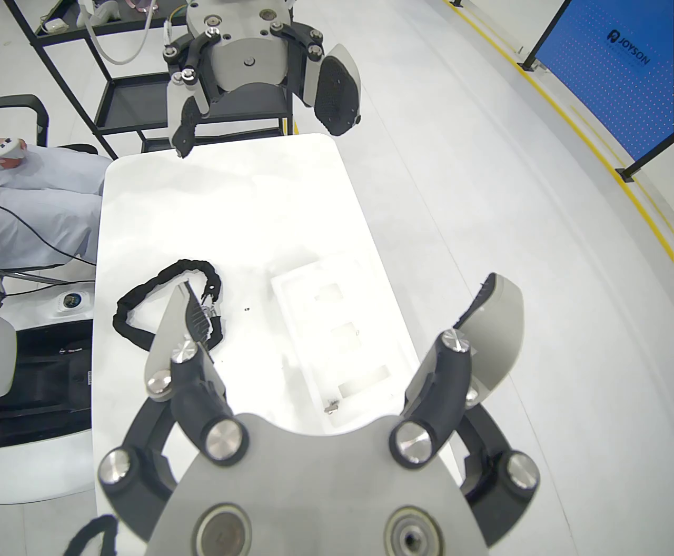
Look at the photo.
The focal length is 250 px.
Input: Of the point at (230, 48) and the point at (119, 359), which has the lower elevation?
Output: point at (119, 359)
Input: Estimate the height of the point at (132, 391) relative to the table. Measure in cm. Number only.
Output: 0.0
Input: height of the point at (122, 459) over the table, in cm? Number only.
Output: 42.7
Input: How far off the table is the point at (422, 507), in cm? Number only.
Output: 44.9
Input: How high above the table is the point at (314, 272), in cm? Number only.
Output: 3.2
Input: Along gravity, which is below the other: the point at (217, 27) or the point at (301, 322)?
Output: point at (301, 322)
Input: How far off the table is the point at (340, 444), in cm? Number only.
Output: 44.0
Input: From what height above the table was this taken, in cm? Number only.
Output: 51.1
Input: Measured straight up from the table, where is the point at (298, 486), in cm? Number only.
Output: 44.3
